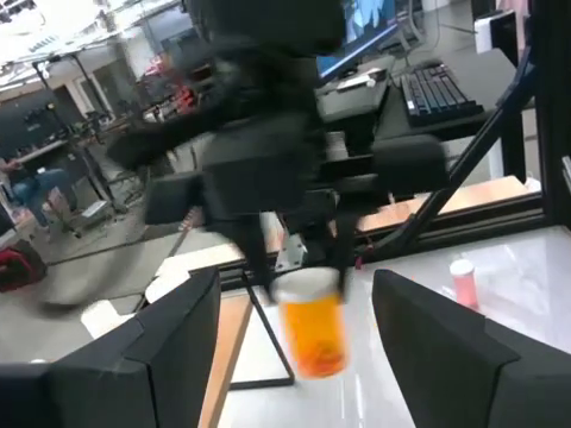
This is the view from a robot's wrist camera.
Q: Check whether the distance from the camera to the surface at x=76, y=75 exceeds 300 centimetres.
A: yes
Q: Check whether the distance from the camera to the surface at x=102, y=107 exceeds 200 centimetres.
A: yes
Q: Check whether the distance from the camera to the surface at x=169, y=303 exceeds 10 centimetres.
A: no
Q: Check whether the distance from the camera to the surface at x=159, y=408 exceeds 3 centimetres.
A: yes
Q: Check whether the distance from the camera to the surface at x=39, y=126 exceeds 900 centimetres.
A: no
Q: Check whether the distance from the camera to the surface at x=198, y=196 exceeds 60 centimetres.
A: no
